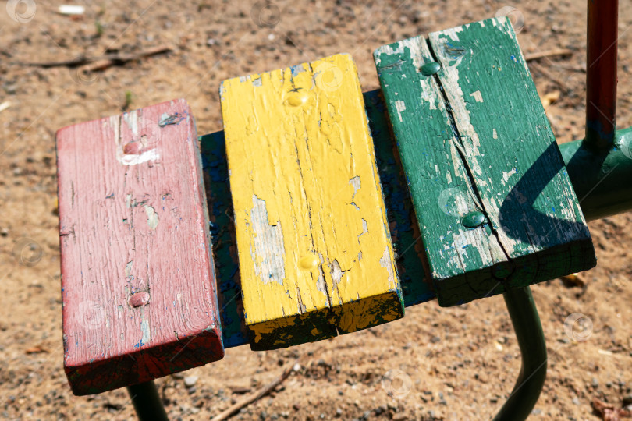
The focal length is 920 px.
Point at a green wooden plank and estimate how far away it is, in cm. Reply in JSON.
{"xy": [482, 163], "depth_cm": 67.5}
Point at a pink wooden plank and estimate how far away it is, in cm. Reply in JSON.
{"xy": [134, 249], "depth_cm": 68.7}
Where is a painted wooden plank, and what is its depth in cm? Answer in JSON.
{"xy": [307, 204], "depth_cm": 68.3}
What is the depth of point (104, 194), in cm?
72.2
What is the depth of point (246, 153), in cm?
71.7
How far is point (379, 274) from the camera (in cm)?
64.6
